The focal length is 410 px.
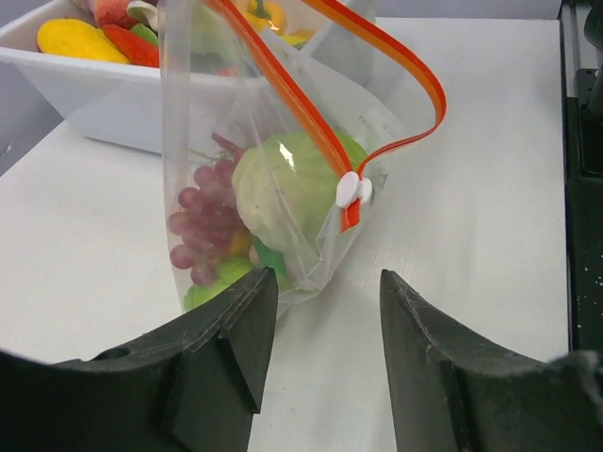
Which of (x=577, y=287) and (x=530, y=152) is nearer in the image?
(x=577, y=287)

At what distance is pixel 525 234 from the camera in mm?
370

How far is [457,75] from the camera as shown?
552mm

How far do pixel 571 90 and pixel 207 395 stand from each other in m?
0.57

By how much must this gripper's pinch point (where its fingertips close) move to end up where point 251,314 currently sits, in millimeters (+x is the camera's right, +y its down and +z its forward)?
(-23, 7, -30)

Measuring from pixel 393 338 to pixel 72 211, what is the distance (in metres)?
0.51

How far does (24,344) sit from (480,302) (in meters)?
0.42

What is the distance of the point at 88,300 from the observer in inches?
16.62

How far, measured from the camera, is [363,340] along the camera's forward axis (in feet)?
1.10

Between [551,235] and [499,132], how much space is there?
158 mm

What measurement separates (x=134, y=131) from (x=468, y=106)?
42.0 cm

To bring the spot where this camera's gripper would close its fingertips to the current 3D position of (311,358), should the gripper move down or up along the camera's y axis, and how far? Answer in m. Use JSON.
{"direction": "down", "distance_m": 0.091}

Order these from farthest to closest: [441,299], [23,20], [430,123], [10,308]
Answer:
[23,20]
[430,123]
[10,308]
[441,299]

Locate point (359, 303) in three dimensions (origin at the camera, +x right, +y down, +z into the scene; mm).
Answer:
(52, 69, 360)

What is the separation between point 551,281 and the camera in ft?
1.10

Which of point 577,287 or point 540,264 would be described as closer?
point 577,287

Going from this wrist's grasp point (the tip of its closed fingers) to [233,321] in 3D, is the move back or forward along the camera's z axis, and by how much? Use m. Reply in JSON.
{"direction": "back", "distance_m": 0.048}

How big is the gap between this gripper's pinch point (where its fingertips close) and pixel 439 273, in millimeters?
244

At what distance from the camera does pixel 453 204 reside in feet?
1.34

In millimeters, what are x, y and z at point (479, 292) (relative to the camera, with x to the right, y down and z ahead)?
(155, 58, 342)

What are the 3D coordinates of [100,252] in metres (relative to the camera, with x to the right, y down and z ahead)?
(-0.216, 0.029, 0.461)

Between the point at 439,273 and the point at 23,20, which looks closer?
the point at 439,273

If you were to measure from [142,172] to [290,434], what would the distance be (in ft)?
1.23

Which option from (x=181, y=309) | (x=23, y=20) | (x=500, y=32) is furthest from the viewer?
(x=500, y=32)

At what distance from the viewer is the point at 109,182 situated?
53.8cm

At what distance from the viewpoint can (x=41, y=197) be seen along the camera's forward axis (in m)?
0.55

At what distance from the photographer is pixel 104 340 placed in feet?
1.28
